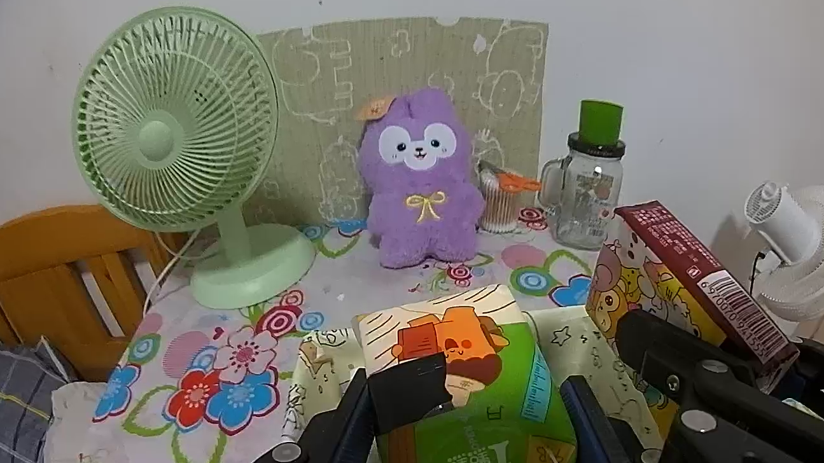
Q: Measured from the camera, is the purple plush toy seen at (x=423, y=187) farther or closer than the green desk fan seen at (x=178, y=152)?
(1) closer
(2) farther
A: 2
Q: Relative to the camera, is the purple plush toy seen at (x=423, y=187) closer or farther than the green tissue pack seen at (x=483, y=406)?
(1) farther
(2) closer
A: 1
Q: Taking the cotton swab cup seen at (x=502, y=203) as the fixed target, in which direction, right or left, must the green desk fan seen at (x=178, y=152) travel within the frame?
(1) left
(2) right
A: 2
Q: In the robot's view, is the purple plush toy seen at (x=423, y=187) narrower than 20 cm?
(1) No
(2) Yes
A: 2
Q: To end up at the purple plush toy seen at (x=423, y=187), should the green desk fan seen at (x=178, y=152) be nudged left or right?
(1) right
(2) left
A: 1
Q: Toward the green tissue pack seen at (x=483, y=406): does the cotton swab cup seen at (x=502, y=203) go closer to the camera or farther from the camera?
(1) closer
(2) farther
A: 1
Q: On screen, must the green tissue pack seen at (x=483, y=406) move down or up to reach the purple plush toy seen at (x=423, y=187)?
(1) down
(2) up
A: 2
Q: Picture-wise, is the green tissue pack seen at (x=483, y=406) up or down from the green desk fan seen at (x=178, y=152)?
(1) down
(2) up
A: 1
